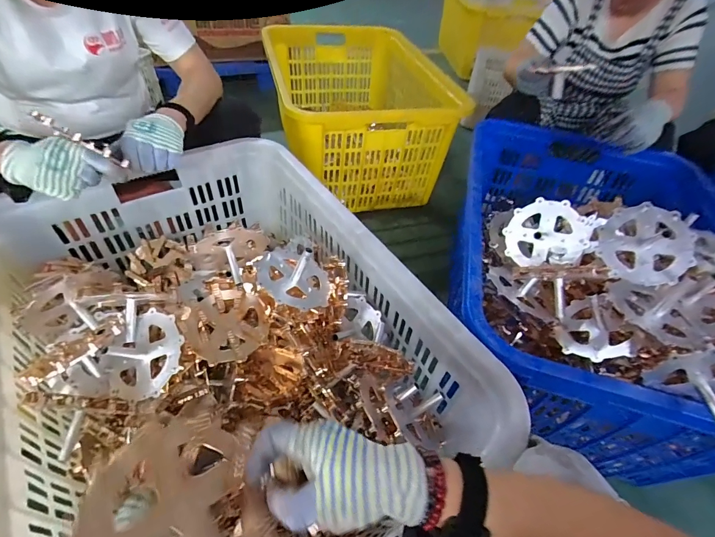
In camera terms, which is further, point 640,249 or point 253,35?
point 253,35

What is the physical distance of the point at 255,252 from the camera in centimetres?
65.3

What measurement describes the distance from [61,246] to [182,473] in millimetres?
655

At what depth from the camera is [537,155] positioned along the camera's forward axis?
1001 mm

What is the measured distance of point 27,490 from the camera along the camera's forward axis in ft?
1.327

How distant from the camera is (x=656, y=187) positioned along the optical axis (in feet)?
2.656

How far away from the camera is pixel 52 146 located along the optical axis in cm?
52.5

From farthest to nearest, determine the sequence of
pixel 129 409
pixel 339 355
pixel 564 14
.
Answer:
pixel 564 14 → pixel 339 355 → pixel 129 409

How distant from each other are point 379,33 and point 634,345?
1410 millimetres

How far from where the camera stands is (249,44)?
5.534ft

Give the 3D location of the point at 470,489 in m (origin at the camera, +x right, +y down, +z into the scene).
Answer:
(0.097, 0.190, 0.310)

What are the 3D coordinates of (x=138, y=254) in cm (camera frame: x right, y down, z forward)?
(-49.1, -3.2, 80.9)

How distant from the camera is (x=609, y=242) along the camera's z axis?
1.873 feet

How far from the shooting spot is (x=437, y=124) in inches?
41.33

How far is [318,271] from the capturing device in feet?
2.086

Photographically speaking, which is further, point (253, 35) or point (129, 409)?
point (253, 35)

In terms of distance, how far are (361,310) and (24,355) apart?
0.533 meters

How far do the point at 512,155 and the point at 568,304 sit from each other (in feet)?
1.834

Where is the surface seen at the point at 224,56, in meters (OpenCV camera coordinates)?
(-0.628, -1.003, 1.704)

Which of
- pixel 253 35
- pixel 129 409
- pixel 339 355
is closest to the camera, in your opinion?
pixel 129 409

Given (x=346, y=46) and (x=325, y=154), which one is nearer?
(x=325, y=154)

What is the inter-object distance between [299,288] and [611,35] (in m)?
1.035

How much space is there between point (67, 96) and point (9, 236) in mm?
336
